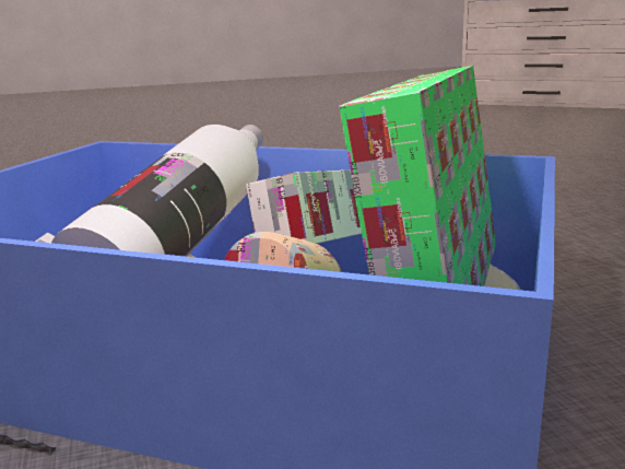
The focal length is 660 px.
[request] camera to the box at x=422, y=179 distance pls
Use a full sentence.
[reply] The distance between the lens and the box at x=422, y=179 is 427 mm.
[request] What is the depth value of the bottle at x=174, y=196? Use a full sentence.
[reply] The bottle at x=174, y=196 lies at roughly 581 mm from the camera.
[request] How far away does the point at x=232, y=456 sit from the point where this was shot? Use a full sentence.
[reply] In this image, the depth of the point at x=232, y=456 is roughly 487 mm.
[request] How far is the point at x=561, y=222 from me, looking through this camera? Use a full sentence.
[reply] The distance between the lens and the point at x=561, y=222 is 1058 mm.
